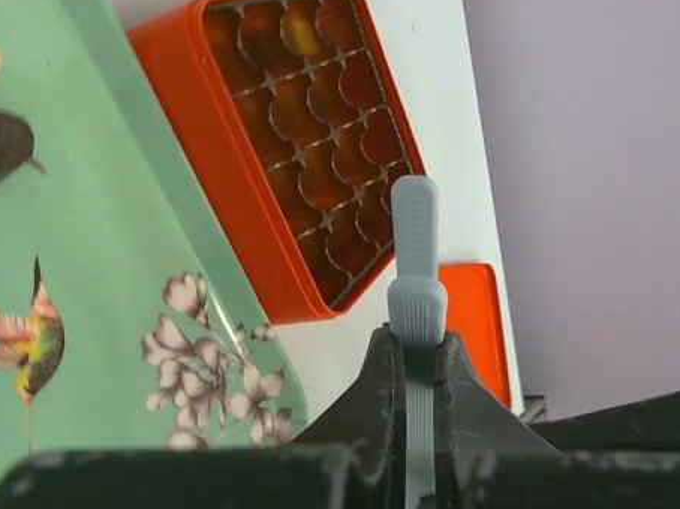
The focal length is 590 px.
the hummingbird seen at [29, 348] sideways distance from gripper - left by 161 millimeters
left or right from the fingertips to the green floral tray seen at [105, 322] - left
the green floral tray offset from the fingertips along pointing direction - 72 millimeters
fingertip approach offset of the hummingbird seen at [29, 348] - 46 millimeters
